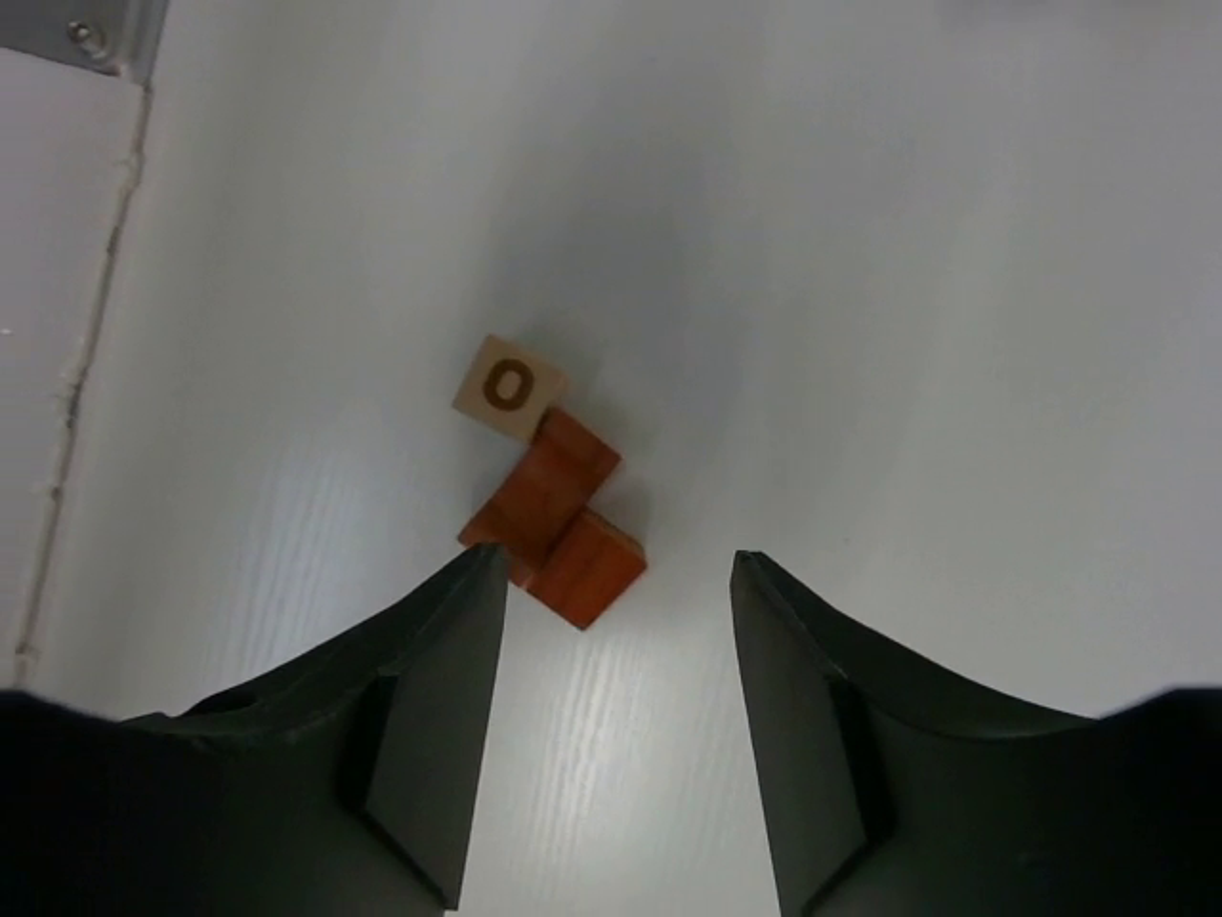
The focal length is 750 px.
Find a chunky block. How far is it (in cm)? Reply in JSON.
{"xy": [510, 386], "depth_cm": 26.2}
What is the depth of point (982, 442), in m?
0.290
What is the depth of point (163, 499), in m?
0.291
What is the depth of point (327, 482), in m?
0.291
